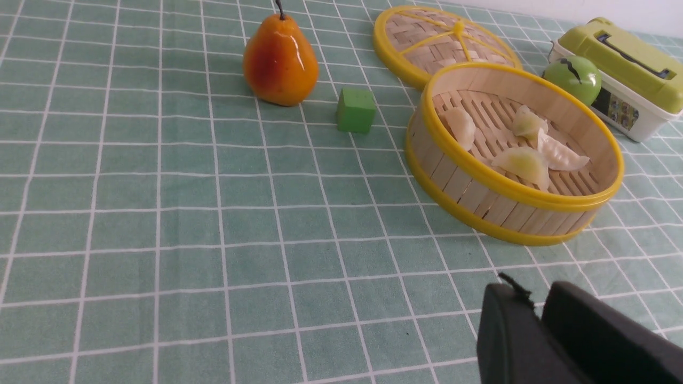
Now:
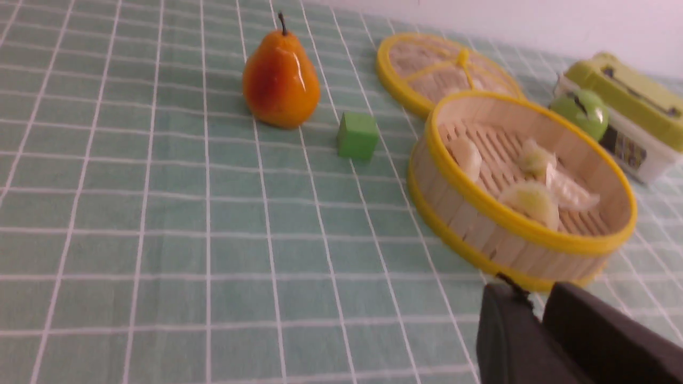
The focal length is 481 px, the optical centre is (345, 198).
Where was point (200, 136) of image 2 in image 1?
[206, 117]
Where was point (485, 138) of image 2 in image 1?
[480, 107]
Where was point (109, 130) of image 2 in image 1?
[120, 116]
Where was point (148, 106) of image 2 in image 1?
[155, 91]
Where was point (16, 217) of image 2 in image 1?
[43, 200]
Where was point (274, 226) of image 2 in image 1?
[279, 199]
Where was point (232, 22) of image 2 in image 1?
[231, 4]
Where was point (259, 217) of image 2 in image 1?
[265, 190]
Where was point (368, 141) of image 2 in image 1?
[366, 115]
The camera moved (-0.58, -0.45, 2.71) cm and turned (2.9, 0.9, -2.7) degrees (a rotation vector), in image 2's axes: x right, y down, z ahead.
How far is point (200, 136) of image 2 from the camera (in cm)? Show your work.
Match in image 1: (206, 117)
Lens distortion: small
Without the rotation = (206, 117) rotated by (-2.9, -0.9, 2.7) degrees = (202, 135)
Parallax in x = 202 - 200 = 2 px, too small to triangulate
Depth by eye ≈ 46.0 cm
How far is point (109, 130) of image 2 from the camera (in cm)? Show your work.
Match in image 1: (120, 116)
Lens distortion: small
Without the rotation = (120, 116) rotated by (-2.9, -0.9, 2.7) degrees = (116, 130)
Parallax in x = 116 - 109 = 7 px, too small to triangulate
Depth by eye ≈ 43.2 cm
